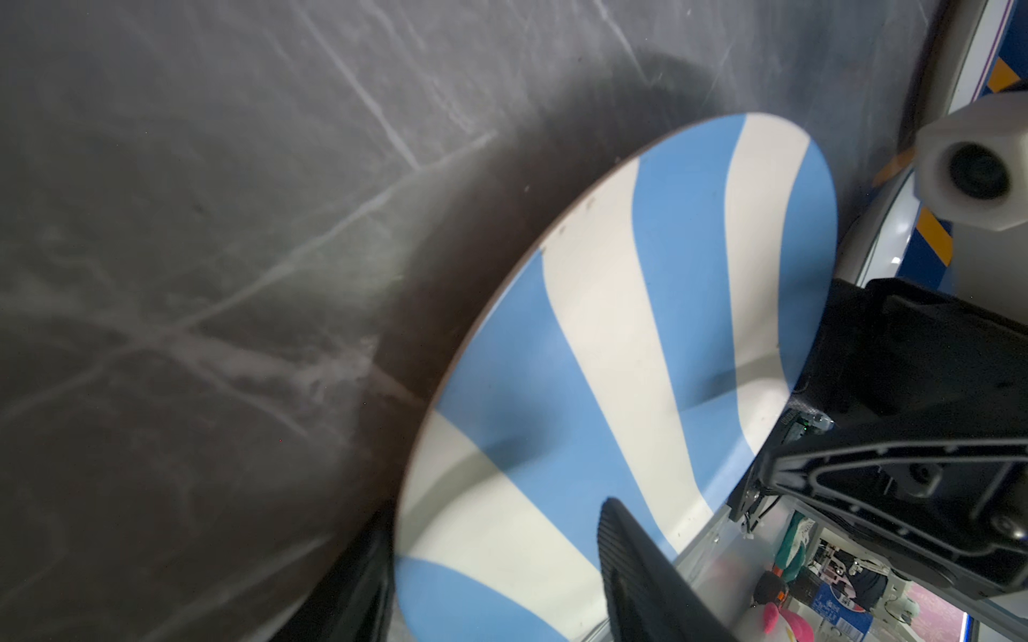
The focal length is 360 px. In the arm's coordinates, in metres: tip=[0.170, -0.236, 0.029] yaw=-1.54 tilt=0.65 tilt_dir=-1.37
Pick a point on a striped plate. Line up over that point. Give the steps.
Striped plate: pixel (622, 375)
Going straight down, the gripper lands at: (490, 504)
Gap right in the image ≈ 0.049 m
Gap up in the image ≈ 0.023 m
Image right, in the arm's axes = (cos(yaw), sin(yaw)) = (cos(-1.54), sin(-1.54)) = (0.031, -1.000)
Image up, in the arm's axes = (-sin(yaw), cos(yaw)) = (1.000, 0.031)
Move = gap right × image right + gap up × image up = 0.049 × (0.031, -1.000) + 0.023 × (1.000, 0.031) = (0.025, -0.048) m
New position = tip + move = (0.170, -0.236) + (0.025, -0.048) = (0.195, -0.284) m
Distance to move = √(0.025² + (-0.048)²) = 0.054 m
Lined up to begin with (within 0.02 m)? 0.054 ≥ 0.02, so no
